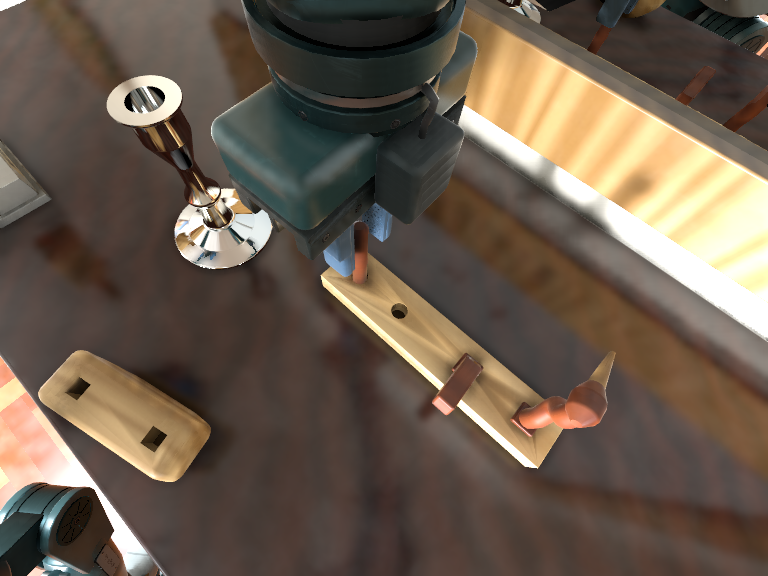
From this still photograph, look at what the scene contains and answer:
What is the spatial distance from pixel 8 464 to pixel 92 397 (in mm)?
1278

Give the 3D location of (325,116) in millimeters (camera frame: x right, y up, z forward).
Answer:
(-20, 57, 121)

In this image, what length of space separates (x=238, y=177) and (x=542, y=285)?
0.289 metres

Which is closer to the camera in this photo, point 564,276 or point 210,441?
point 210,441

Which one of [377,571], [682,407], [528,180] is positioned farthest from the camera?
[528,180]

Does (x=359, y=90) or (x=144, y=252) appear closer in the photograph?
(x=359, y=90)

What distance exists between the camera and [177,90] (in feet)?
0.725

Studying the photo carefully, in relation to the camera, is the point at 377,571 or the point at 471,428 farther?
the point at 471,428

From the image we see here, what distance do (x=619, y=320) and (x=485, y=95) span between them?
9.29 inches

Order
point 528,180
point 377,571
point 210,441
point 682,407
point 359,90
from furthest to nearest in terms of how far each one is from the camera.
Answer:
point 528,180 → point 682,407 → point 210,441 → point 377,571 → point 359,90

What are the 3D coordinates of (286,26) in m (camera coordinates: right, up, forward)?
(-0.030, 0.079, 0.110)

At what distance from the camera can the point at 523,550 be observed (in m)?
0.256

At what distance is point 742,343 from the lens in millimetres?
329

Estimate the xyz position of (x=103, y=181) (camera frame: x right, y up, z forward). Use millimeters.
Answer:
(-276, 105, 357)

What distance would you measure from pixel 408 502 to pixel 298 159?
9.79 inches

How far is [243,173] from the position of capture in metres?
0.134

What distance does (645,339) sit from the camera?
325mm

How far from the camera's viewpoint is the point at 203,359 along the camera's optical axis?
11.62 inches

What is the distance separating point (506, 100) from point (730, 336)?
29.5 centimetres

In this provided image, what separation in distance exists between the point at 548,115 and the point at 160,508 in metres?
0.414

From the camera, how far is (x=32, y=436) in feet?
3.529

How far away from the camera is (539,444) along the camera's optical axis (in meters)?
0.264

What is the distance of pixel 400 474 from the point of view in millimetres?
270
